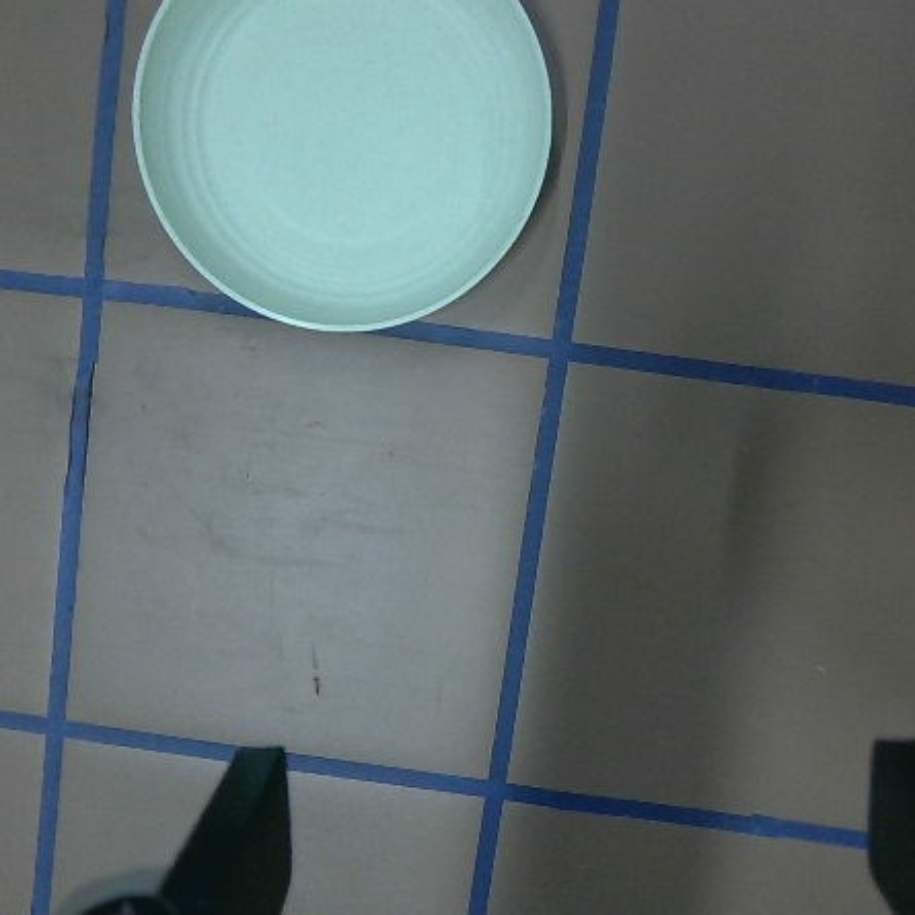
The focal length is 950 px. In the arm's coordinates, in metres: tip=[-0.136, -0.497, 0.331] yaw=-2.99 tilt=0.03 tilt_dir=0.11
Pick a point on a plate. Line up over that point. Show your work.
Plate: at (346, 122)
Where the gripper would land: (544, 467)
Offset right in the picture ≈ -0.099 m
Offset up in the picture ≈ 0.176 m
Picture right, in the arm's axes = (cos(yaw), sin(yaw)) = (cos(-2.99), sin(-2.99)) = (-0.989, -0.151)
Picture up, in the arm's axes = (-sin(yaw), cos(yaw)) = (0.151, -0.989)
Move = offset right × picture right + offset up × picture up = -0.099 × (-0.989, -0.151) + 0.176 × (0.151, -0.989) = (0.124, -0.159) m
New position = tip + move = (-0.136, -0.497) + (0.124, -0.159) = (-0.012, -0.656) m
Length of the move = √(0.124² + (-0.159)²) = 0.202 m
Already lined up (within 0.02 m)? 0.202 ≥ 0.02, so no
